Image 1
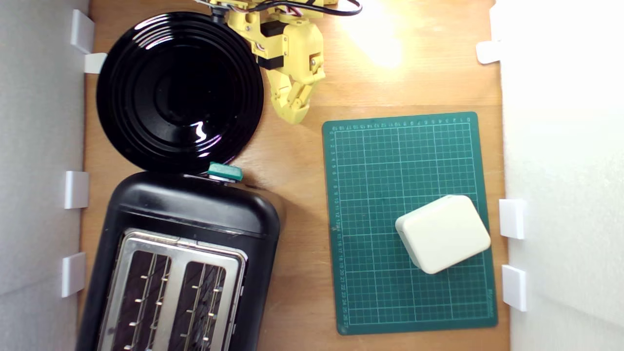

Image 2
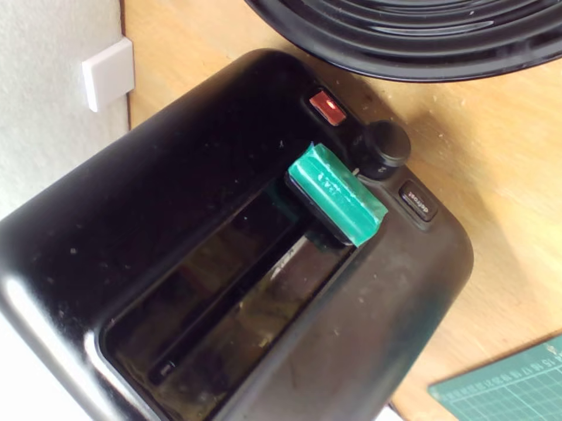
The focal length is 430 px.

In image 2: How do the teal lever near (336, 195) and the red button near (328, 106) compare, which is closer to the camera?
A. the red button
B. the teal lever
B
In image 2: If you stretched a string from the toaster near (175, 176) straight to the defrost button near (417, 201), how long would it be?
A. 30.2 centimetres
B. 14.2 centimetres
B
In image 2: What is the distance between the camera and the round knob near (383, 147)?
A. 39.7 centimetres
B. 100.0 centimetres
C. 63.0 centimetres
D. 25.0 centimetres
D
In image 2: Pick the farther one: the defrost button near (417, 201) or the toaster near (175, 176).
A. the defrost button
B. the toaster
A
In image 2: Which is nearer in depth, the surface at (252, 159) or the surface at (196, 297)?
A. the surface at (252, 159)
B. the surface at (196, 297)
B
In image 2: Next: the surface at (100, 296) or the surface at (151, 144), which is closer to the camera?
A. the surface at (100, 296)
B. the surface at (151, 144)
A
